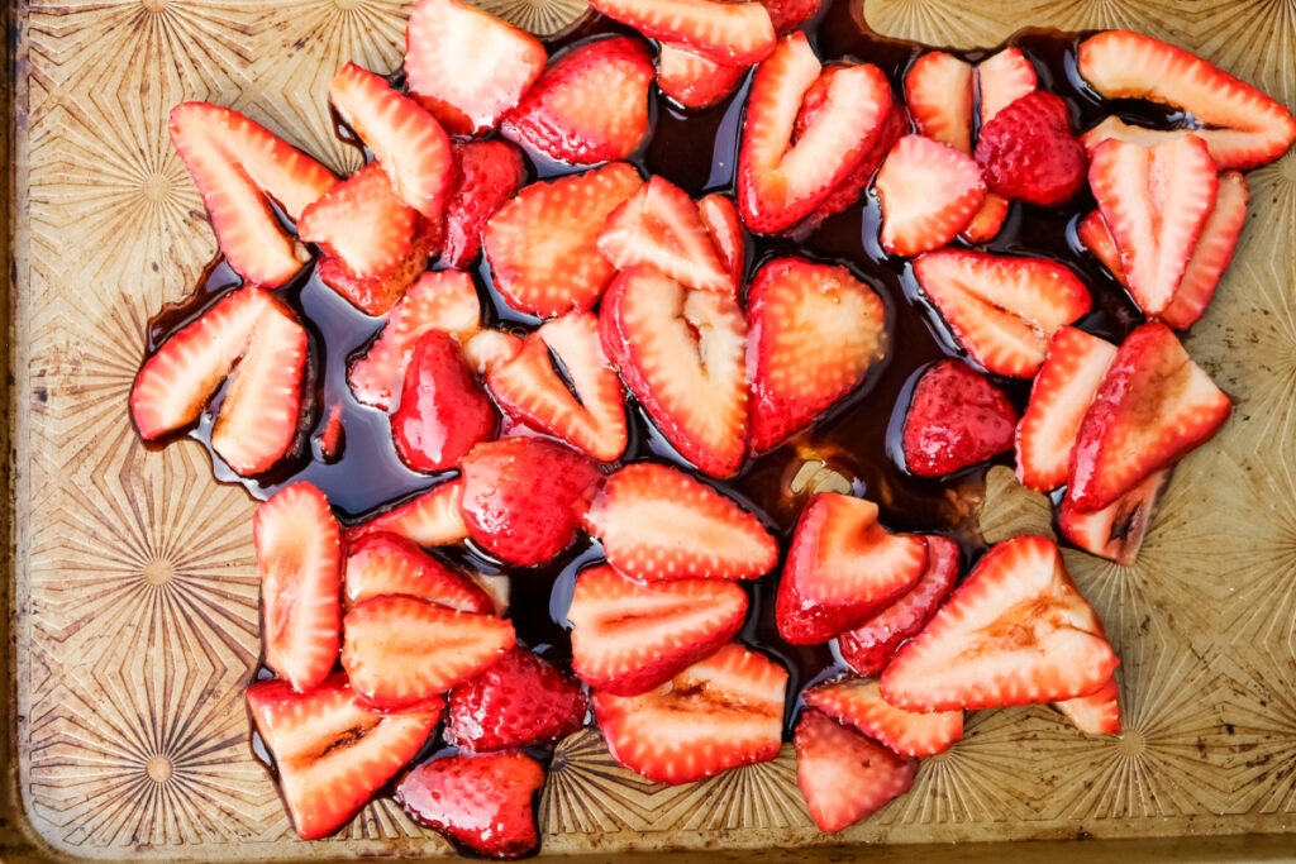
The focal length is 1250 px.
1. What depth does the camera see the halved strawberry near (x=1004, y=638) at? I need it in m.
Roughly 0.224 m.
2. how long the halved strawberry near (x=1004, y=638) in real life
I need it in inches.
1.6 in.
